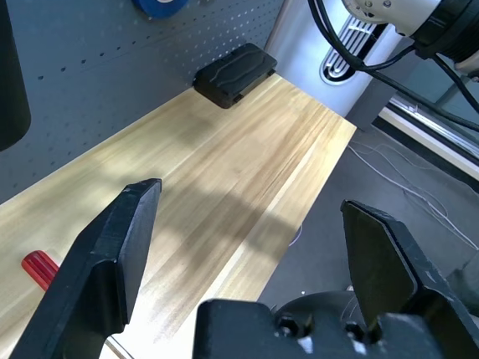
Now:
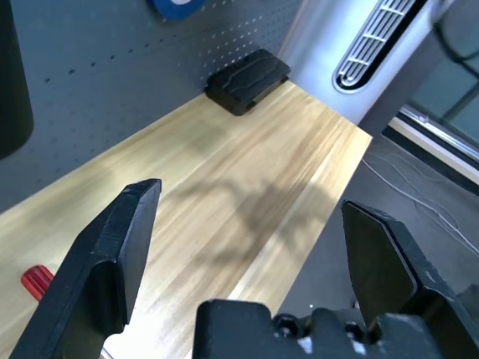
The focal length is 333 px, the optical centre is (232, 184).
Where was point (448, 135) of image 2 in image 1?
[438, 126]
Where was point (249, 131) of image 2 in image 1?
[236, 123]
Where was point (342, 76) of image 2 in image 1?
[329, 68]
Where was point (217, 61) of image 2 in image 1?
[204, 56]
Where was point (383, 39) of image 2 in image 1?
[369, 31]
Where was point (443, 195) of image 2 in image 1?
[432, 183]
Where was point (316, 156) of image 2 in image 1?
[301, 147]
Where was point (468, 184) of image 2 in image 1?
[456, 172]
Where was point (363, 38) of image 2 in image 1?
[349, 30]
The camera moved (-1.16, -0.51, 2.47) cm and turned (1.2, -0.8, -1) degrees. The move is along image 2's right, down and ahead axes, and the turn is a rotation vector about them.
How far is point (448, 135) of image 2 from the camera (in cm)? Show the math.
Same point in image 1: (438, 126)
Lens distortion: small
Without the rotation = (438, 126) rotated by (-1.2, 0.8, 1) degrees = (445, 136)
Shift in x = 445 − 448 = -3 px, too small to triangulate
Depth by eye ≈ 187.2 cm
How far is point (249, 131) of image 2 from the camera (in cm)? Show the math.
Same point in image 1: (236, 123)
Lens distortion: small
Without the rotation = (236, 123) rotated by (-1.2, 0.8, 1) degrees = (242, 130)
Shift in x = 242 − 249 = -7 px, too small to triangulate
Depth by eye ≈ 55.9 cm
